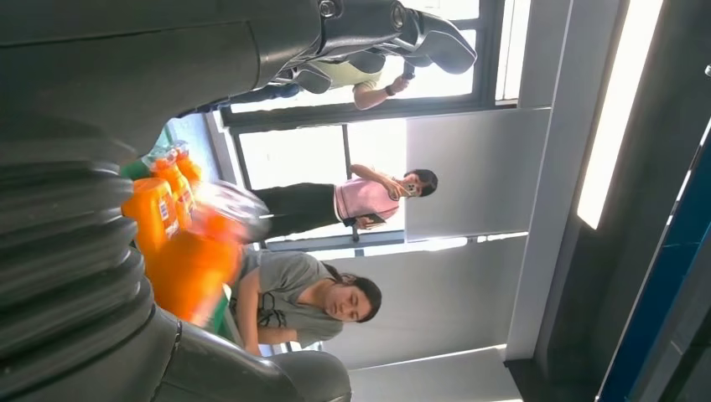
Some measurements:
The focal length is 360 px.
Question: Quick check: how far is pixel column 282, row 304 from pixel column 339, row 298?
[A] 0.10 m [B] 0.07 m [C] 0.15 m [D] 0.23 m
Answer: D

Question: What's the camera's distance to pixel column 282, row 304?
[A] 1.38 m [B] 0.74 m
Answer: A

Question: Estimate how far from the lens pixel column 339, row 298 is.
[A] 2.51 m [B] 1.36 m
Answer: B

